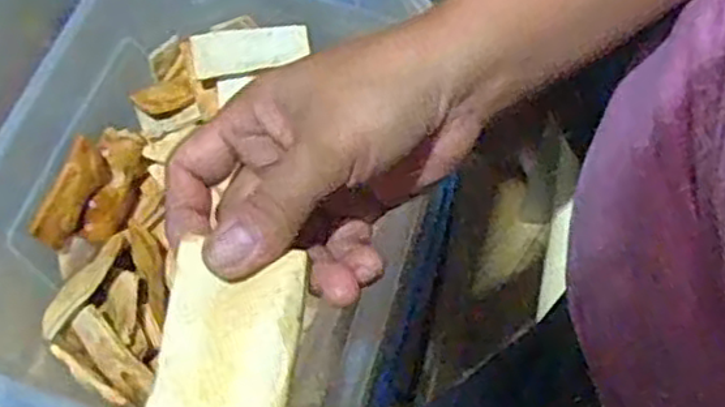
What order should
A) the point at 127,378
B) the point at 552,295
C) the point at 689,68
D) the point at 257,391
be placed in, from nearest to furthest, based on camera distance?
the point at 257,391
the point at 689,68
the point at 552,295
the point at 127,378

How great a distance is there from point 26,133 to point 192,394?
0.350 meters

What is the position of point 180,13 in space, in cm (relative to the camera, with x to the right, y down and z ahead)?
(-13.1, -13.8, 63.3)

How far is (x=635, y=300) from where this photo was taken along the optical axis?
328 mm

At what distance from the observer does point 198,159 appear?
0.330 meters

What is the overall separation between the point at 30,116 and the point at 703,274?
448 millimetres

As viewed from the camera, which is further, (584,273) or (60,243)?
(60,243)

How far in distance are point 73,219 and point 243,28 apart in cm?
18.3

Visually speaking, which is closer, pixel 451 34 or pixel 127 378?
pixel 451 34

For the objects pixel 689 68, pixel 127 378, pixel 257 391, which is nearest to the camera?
pixel 257 391

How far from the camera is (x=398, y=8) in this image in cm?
57.6

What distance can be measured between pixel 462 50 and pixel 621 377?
15.3 cm

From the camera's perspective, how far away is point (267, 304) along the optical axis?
299 millimetres

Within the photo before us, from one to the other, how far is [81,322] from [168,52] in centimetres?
20.6

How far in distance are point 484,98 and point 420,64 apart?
0.031 meters

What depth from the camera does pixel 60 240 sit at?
58.5 cm

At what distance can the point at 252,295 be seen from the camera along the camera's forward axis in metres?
0.301

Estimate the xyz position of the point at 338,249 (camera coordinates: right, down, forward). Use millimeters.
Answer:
(-9, 18, 326)

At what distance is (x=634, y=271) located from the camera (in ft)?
1.083

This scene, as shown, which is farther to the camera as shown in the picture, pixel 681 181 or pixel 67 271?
pixel 67 271

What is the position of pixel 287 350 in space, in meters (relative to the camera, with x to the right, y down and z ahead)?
(-0.026, 0.052, 0.295)

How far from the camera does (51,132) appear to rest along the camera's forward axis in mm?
589

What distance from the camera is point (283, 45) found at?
60.7cm
